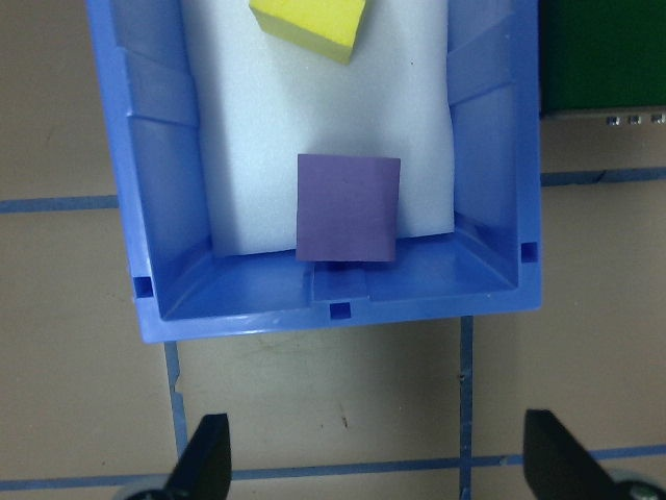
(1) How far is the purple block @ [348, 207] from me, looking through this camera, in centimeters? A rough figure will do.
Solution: about 28 centimeters
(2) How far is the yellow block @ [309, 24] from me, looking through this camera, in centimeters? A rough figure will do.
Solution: about 26 centimeters
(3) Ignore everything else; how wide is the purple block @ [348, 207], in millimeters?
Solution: about 57 millimeters
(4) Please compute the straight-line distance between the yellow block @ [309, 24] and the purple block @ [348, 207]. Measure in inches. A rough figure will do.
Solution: about 4 inches
